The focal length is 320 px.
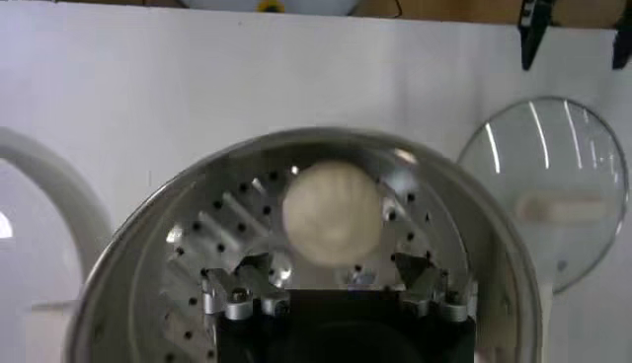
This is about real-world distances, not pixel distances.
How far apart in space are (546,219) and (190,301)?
0.42 metres

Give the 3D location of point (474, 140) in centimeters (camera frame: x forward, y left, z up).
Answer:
(43.4, -20.9, 5.7)

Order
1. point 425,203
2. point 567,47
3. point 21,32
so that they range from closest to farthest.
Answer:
point 425,203, point 21,32, point 567,47

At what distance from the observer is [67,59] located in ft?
1.12

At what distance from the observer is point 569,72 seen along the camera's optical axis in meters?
0.45

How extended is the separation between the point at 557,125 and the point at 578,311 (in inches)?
11.40

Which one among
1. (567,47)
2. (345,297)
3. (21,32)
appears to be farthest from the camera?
(567,47)

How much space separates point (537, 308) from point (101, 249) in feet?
1.40

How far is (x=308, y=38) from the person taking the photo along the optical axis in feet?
1.27

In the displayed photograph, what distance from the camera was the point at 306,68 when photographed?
1.277ft

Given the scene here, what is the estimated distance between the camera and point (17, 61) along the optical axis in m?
0.34

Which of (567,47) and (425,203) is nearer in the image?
(425,203)

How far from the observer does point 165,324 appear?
0.24 metres

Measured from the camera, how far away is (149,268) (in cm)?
22.6

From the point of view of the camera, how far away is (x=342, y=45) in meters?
0.39

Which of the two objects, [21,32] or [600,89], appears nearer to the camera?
[21,32]

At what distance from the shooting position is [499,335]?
9.87 inches

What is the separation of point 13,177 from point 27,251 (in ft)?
0.27

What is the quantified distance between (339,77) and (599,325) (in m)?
0.56

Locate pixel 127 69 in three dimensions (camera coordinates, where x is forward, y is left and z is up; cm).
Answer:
(35.4, 21.2, 12.5)

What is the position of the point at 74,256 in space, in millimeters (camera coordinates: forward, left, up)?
(344, 263, -79)

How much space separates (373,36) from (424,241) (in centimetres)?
26.4

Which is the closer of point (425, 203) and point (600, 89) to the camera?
point (425, 203)
